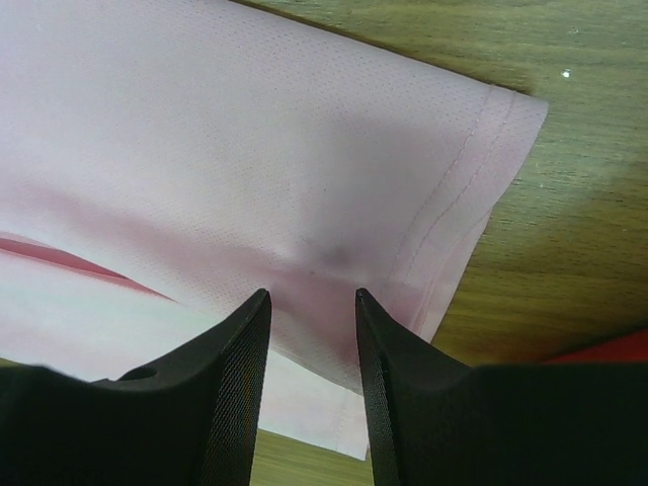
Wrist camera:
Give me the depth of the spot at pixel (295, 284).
16.5 cm

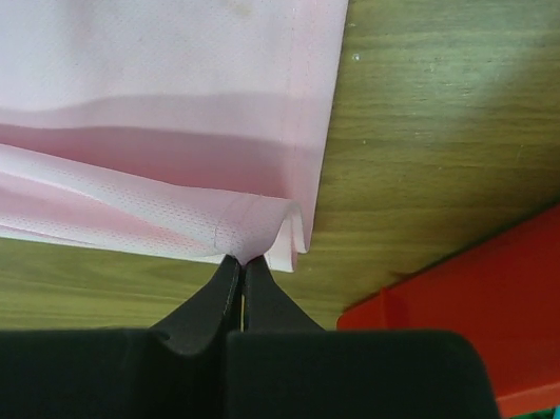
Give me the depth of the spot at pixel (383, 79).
14.7 cm

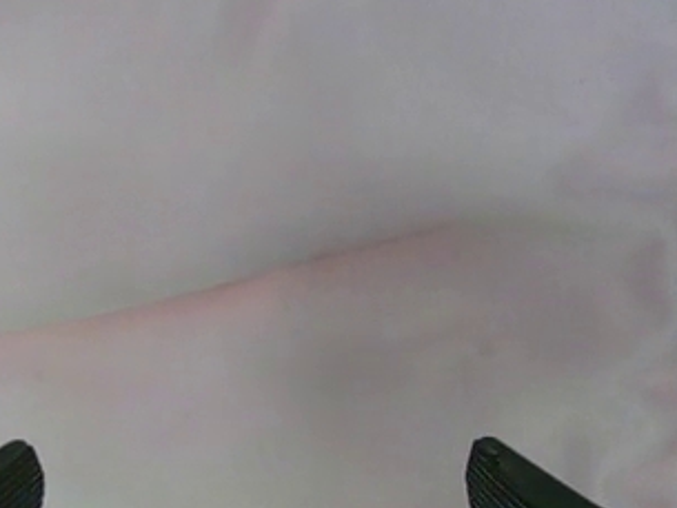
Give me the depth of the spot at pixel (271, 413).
23.9 cm

